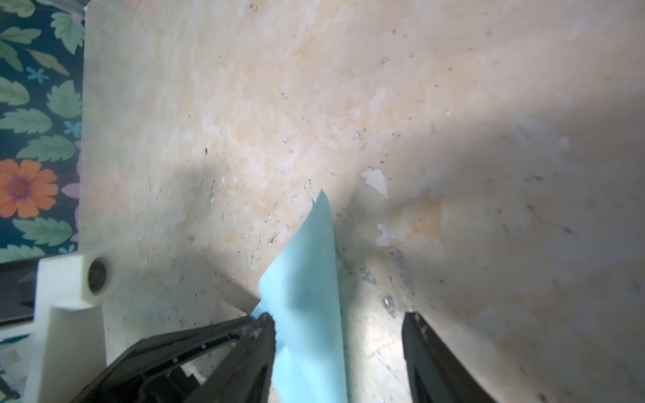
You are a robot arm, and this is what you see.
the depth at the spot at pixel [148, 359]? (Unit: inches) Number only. 5.1
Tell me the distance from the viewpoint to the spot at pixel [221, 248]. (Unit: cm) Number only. 20.4
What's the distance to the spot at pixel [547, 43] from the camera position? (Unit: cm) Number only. 9.0
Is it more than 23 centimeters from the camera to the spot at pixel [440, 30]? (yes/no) No.
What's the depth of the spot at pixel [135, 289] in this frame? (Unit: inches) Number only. 12.3
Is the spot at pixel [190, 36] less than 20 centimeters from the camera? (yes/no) No.
